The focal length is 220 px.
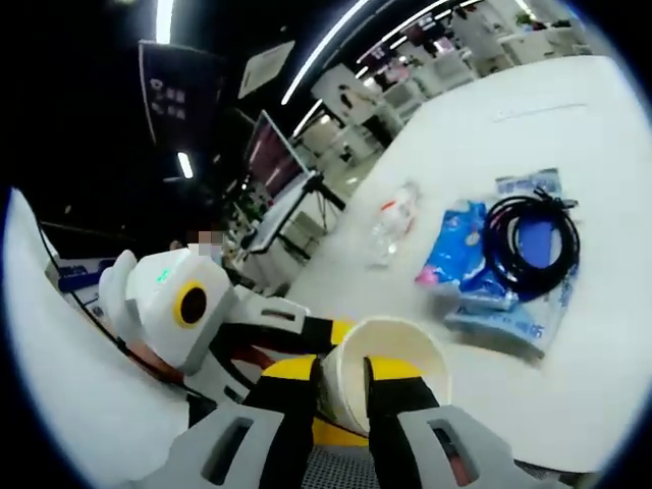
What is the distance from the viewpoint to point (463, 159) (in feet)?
1.140

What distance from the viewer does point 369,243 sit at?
16.56 inches

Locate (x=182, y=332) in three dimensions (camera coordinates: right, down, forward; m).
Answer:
(-0.088, 0.045, 0.094)

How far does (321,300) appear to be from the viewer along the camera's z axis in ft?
1.379

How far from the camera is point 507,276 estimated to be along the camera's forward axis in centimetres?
15.0

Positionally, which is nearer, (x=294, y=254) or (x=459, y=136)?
(x=459, y=136)

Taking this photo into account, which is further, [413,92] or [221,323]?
[413,92]

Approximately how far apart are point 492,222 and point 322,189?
0.624 m

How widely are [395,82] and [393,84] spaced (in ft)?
0.144

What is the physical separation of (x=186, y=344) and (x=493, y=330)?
8.56 inches

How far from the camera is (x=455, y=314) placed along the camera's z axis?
0.169 metres

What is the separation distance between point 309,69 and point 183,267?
536.1 centimetres

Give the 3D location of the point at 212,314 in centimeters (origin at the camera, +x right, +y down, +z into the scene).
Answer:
(-8.1, 4.0, 12.0)

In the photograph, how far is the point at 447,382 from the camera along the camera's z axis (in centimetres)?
9.5

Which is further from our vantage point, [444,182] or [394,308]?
[444,182]

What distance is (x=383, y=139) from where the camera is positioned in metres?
2.941

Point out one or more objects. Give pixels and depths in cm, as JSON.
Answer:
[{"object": "cup", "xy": [397, 340], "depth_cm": 10.9}]

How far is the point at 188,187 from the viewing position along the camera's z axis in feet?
4.176
